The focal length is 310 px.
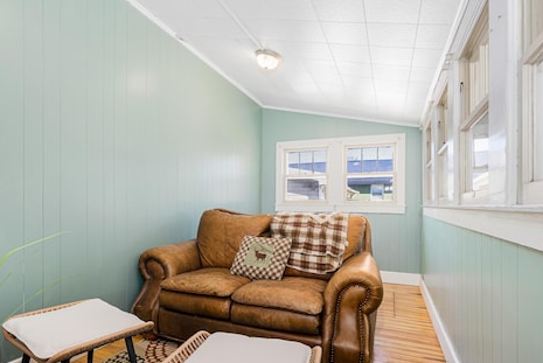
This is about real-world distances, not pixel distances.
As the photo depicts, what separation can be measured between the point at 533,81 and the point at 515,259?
2.04ft

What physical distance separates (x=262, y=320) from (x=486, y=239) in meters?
1.36

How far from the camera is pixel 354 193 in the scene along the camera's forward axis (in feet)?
14.6

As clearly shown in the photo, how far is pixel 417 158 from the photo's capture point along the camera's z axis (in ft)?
13.4

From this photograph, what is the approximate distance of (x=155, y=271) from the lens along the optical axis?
8.03 feet

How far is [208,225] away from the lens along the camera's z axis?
292cm

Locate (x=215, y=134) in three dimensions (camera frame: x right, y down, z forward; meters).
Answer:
(-0.67, -0.56, 3.78)

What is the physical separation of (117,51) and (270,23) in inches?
47.9

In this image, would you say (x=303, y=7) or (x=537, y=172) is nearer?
(x=537, y=172)

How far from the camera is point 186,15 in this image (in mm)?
2651

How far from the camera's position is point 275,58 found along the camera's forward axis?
2.86m

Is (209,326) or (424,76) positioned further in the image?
(424,76)

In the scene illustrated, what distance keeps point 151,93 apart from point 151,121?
9.9 inches

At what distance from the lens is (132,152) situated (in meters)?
2.61

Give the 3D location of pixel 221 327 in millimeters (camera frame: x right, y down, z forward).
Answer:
(-337, 995, 2094)

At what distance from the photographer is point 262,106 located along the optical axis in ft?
16.3

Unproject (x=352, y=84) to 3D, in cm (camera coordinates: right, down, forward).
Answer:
(84, -100, 316)

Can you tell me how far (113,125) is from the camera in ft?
8.05

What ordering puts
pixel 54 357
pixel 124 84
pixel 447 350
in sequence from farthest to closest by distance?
pixel 124 84 > pixel 447 350 > pixel 54 357

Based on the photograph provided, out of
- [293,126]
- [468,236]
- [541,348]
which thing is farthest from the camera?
[293,126]

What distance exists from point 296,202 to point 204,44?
256 centimetres

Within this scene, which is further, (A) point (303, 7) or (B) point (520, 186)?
(A) point (303, 7)

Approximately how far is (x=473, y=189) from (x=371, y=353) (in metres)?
1.25
